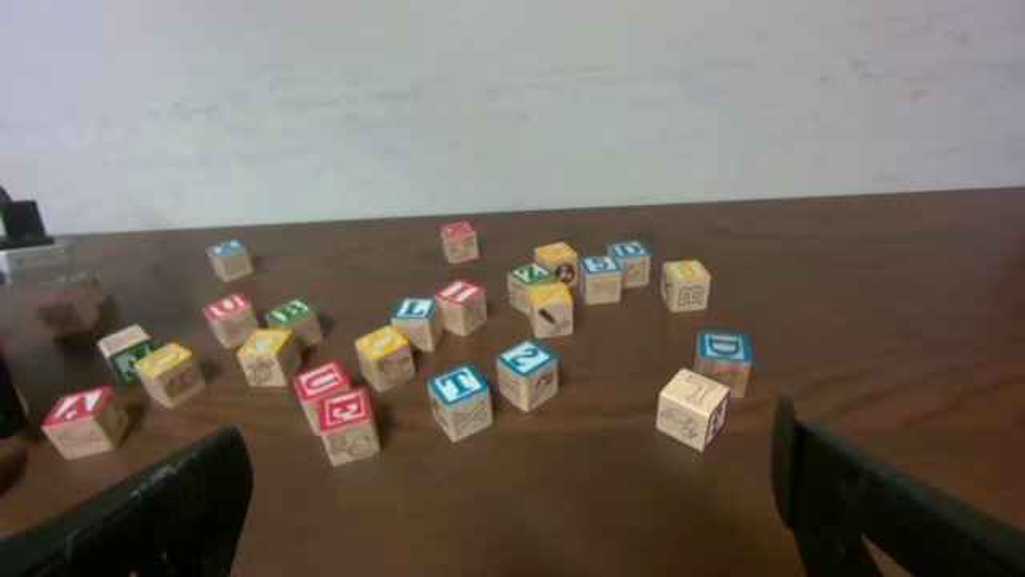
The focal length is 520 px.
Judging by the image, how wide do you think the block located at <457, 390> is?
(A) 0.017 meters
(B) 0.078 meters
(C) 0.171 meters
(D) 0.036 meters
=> D
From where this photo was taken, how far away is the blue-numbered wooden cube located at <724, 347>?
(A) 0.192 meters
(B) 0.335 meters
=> B
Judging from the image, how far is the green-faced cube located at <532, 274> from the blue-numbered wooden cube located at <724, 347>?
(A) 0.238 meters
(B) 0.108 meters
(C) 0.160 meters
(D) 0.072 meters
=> C
